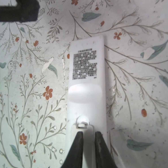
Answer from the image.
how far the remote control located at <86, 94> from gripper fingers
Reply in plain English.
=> Distance from the fingertips to the remote control located at <86, 94>: 4.1 centimeters.
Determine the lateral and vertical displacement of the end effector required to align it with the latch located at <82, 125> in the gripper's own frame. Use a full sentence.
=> Pointing the fingers straight at the latch located at <82, 125> calls for a shift of 0.6 centimeters left and 0.2 centimeters up.
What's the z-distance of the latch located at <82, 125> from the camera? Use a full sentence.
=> The z-distance from the camera to the latch located at <82, 125> is 10.4 centimeters.
